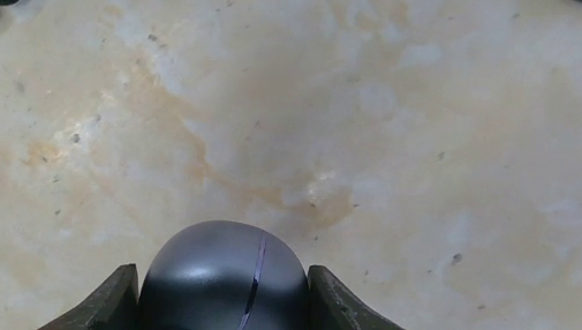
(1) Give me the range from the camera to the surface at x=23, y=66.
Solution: ~17.5 centimetres.
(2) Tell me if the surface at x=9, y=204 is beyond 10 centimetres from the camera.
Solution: Yes.
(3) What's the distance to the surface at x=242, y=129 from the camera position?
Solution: ~18.8 centimetres.
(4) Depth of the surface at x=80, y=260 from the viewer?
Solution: ~19.2 centimetres.
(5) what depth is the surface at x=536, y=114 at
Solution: ~19.9 centimetres.
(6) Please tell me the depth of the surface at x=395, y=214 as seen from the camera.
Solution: ~20.2 centimetres.
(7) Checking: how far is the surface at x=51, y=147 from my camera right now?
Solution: ~18.2 centimetres.
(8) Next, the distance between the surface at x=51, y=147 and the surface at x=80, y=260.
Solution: ~4.7 centimetres.
